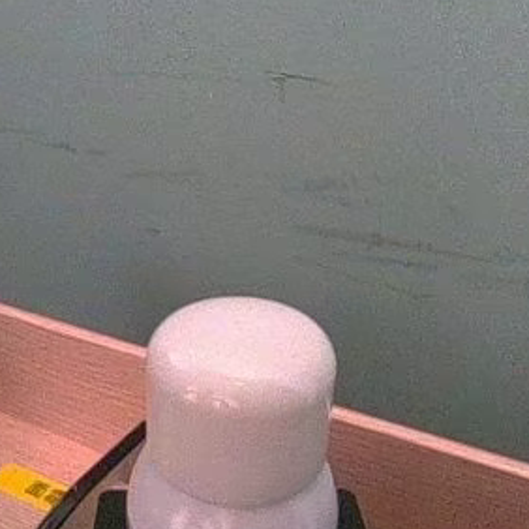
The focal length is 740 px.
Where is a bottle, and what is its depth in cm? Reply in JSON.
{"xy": [231, 499], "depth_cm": 12.6}
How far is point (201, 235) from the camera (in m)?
0.34
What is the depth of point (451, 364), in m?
0.29
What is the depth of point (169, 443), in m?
0.13
